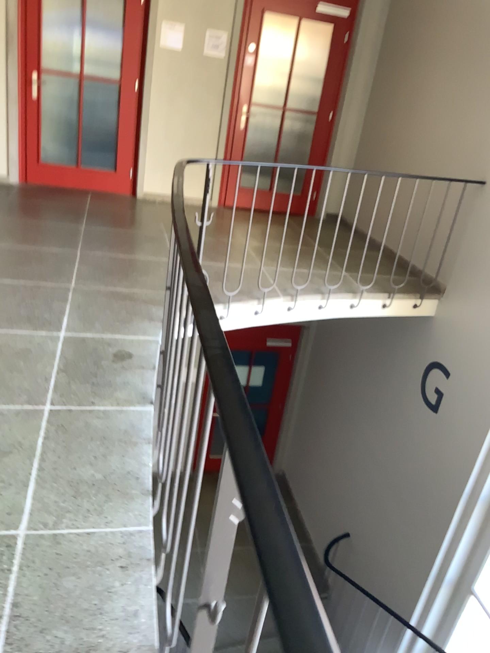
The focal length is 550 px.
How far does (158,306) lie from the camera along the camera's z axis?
337cm

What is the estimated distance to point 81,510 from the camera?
70.3 inches

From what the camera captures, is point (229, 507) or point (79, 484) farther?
point (79, 484)

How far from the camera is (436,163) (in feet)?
14.8

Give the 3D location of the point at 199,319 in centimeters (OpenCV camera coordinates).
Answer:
(-10, -1, 113)

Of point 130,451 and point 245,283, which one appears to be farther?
point 245,283

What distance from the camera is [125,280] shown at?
3635mm

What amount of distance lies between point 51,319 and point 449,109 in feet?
11.5

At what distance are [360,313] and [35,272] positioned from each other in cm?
236

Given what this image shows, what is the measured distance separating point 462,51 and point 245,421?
4.52 m

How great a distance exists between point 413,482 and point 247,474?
4.42 metres

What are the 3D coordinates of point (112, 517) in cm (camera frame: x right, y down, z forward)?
(-43, 63, 178)

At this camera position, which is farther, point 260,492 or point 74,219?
point 74,219

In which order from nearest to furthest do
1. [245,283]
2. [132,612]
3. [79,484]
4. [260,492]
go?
[260,492] < [132,612] < [79,484] < [245,283]

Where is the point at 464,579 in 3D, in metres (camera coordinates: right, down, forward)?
(1.70, 1.98, 4.26)

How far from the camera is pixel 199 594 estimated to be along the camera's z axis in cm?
93

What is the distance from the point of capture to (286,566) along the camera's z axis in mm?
592

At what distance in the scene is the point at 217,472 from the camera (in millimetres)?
822

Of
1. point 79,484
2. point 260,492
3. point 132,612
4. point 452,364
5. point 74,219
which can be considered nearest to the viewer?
point 260,492

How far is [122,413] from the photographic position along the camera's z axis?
90.4 inches

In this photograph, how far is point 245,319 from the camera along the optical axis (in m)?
3.79

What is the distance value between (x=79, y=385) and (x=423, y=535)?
11.1 ft

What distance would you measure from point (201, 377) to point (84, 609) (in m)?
0.82
